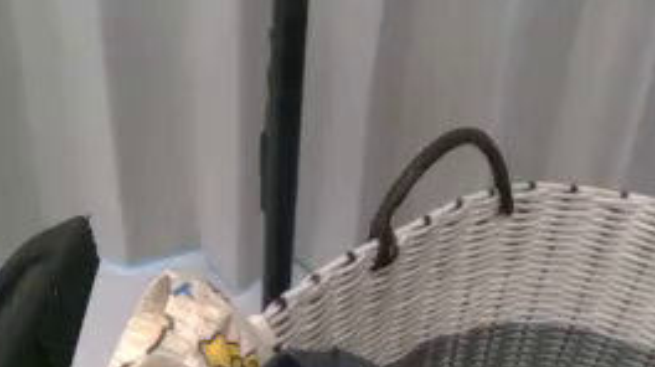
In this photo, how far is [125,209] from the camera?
1.281 meters

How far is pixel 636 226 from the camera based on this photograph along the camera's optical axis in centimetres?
67.3

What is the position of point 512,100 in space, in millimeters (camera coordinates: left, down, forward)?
(-273, -121, 1204)

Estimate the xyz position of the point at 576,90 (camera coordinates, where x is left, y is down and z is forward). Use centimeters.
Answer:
(-37.7, -13.9, 122.9)

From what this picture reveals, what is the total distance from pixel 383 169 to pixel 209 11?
13.50 inches

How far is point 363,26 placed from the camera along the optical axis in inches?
44.13

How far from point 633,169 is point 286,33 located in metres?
0.868

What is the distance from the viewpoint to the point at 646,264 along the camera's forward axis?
68.2 cm

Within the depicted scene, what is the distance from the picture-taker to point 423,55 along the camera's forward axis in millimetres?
1163

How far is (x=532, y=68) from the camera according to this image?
1195mm

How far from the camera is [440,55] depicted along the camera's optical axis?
3.839 ft

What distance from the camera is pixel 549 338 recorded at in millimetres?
720

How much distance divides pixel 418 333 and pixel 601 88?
28.02 inches

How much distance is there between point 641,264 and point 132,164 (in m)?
0.810

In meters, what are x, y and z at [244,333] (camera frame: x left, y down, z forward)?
(0.043, 0.078, 0.410)

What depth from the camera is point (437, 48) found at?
45.86 inches
